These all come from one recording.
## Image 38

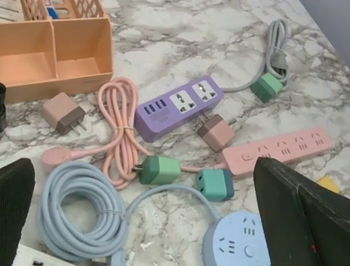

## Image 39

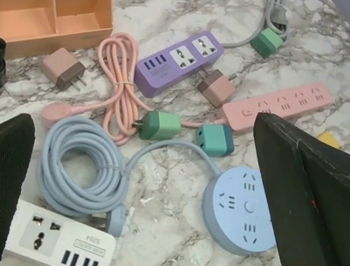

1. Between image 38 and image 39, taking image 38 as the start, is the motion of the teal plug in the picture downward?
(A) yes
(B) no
B
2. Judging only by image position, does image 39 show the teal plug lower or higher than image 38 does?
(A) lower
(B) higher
B
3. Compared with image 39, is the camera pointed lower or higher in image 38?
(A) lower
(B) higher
B
